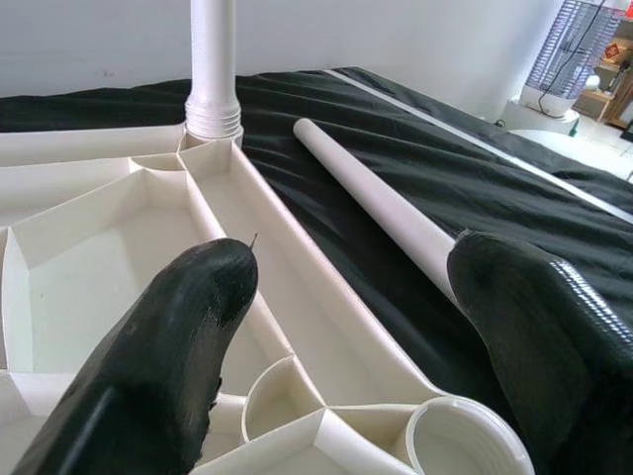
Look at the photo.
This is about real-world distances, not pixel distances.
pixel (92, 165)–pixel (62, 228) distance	2.4 in
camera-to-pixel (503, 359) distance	3.1 in
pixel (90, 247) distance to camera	12.5 in
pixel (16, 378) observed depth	7.9 in
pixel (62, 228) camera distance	12.1 in
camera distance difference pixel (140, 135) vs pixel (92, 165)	2.3 in
